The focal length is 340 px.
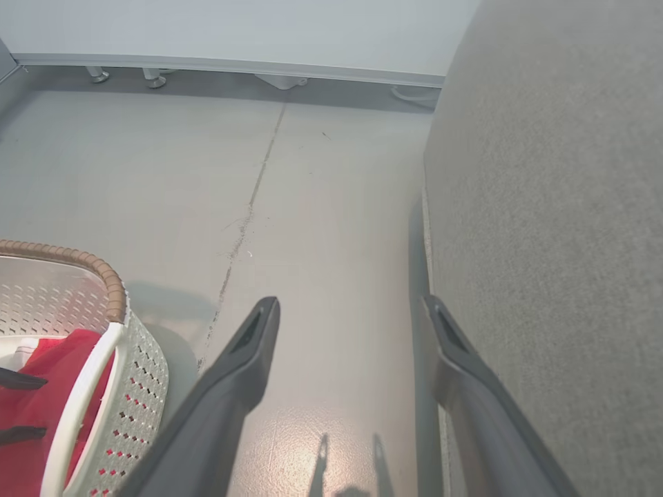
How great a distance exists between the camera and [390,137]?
0.642 metres

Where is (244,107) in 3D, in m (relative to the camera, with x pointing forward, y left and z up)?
(0.678, 0.166, 0.269)

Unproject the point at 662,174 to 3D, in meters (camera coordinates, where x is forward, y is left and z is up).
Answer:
(0.105, -0.107, 0.024)

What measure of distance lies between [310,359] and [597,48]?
35.3cm

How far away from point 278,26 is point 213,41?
114mm

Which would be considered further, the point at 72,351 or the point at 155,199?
the point at 155,199

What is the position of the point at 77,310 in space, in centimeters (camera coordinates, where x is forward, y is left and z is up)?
(33.3, 25.0, -6.1)

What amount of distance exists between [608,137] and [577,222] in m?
0.034

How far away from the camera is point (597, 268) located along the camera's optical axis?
0.380 feet

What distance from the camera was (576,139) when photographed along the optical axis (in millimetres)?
140

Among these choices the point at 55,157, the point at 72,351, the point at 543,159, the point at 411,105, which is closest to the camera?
the point at 543,159

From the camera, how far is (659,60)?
121mm

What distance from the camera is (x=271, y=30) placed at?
0.563 meters

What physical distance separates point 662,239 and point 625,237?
0.011 m

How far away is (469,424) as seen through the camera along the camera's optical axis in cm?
6.7

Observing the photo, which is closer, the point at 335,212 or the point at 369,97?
the point at 335,212

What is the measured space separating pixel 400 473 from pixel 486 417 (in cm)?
31.9

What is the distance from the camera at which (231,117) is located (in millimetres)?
657

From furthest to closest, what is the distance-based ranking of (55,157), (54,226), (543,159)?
(55,157)
(54,226)
(543,159)

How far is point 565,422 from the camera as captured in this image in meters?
0.113

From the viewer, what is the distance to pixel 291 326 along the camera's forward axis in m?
0.411

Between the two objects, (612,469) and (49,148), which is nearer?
(612,469)

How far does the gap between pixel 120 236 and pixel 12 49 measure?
44.3 cm
